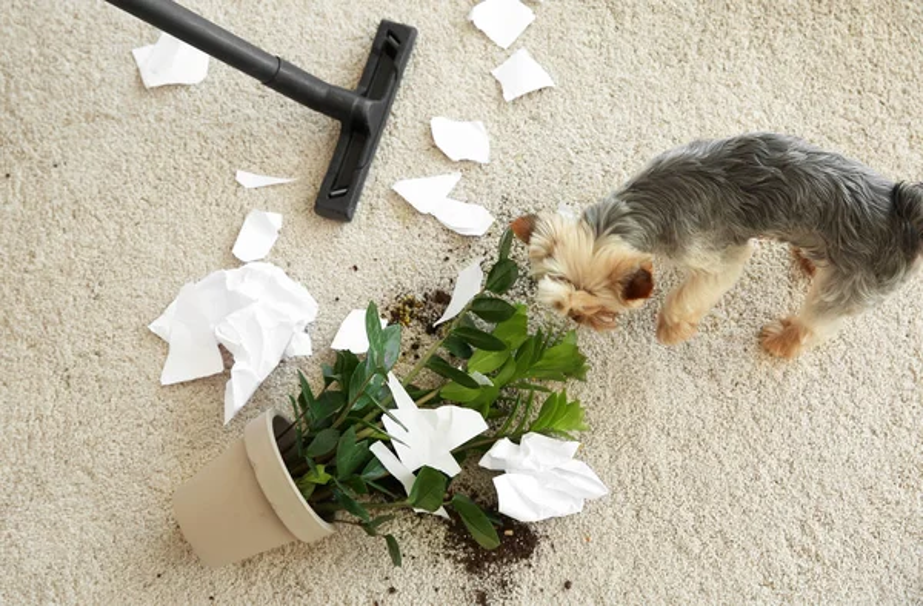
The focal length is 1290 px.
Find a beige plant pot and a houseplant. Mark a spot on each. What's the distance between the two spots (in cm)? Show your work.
Beige plant pot: at (246, 500), depth ≈ 148.5 cm
Houseplant: at (374, 417), depth ≈ 155.3 cm
Gap across the image ≈ 16.8 cm
Depth gap = 155.3 - 148.5 = 6.8 cm
Straight-line distance = √(gap across the image² + depth gap²) = √(16.8² + 6.8²) = 18.1 cm
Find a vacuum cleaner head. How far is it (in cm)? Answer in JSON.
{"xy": [366, 122], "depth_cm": 170.3}
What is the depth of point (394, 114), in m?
1.760
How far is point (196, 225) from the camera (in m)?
1.720
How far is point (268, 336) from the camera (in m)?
1.641
